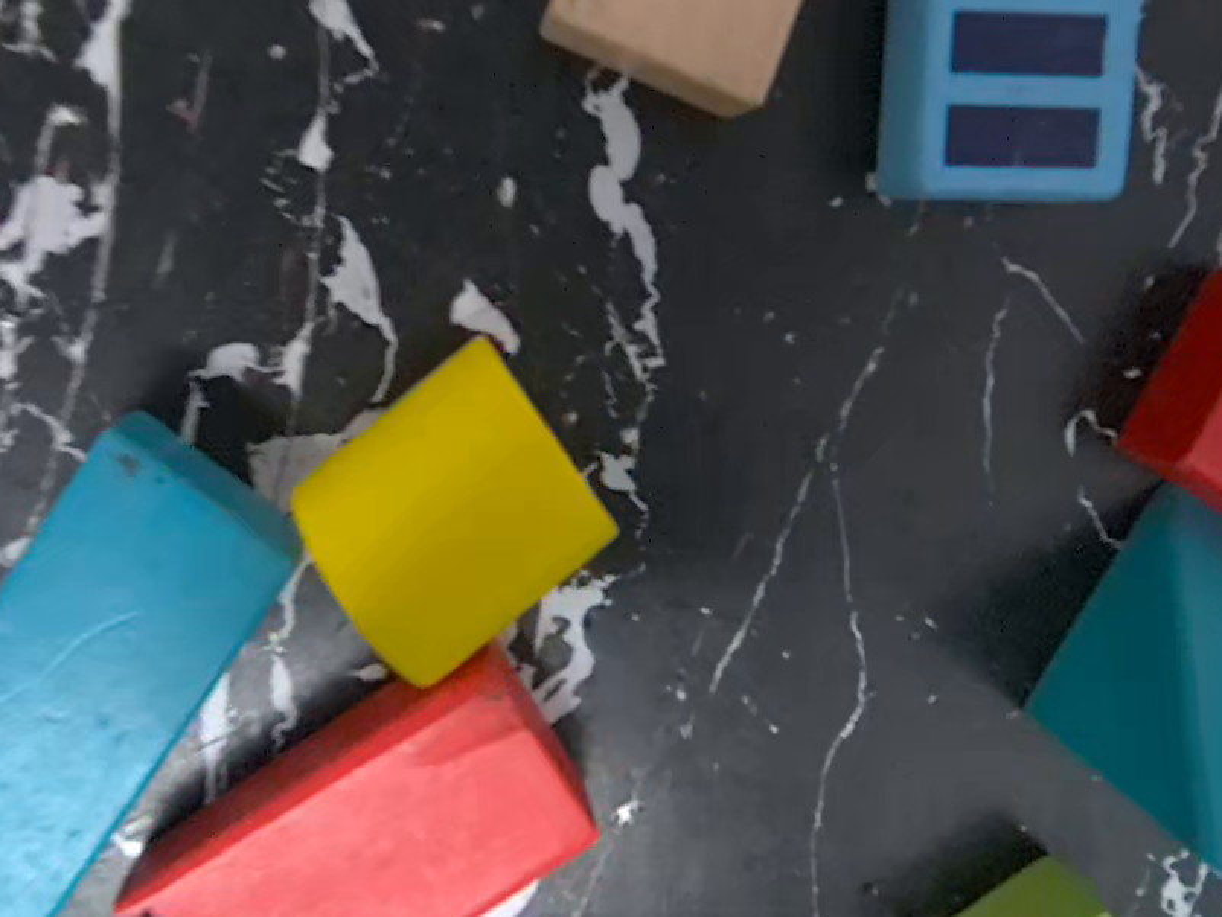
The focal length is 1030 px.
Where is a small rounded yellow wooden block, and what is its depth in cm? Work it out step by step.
Location: (445, 514)
Endpoints: (338, 601), (554, 436)
Span in pixels = √((554 - 338)² + (601 - 436)²) = 272 px
True span ≈ 3.1 cm
Distance = focal length × true span / span in pixels = 1030 × 3.1 / 272 = 11.7 cm
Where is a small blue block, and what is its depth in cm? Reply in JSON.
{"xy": [140, 590], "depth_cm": 13.0}
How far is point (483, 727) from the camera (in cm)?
13.7
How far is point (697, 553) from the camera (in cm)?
15.3
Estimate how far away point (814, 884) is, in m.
0.16
